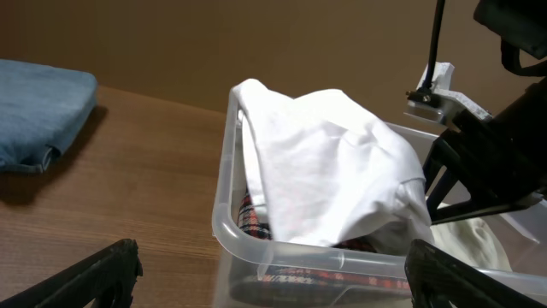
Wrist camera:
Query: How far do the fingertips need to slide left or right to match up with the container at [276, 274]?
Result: 0.002 m right
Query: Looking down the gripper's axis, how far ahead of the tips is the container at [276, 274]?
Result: approximately 0.044 m
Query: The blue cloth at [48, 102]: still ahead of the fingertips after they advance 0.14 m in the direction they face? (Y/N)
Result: Y
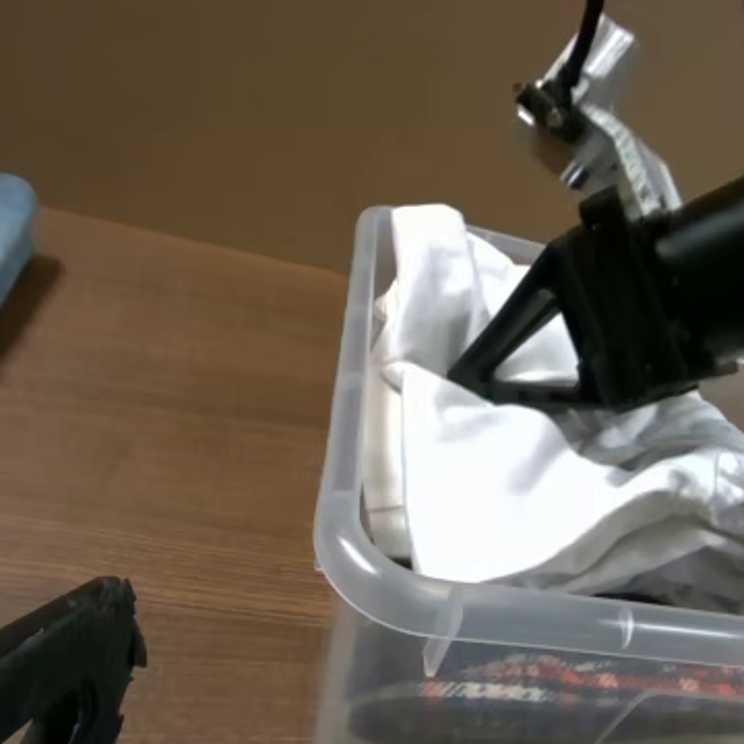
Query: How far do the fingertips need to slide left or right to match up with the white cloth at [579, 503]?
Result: 0.035 m right
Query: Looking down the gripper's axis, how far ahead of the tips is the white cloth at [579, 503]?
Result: approximately 0.094 m
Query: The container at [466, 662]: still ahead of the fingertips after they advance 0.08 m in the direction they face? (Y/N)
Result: N
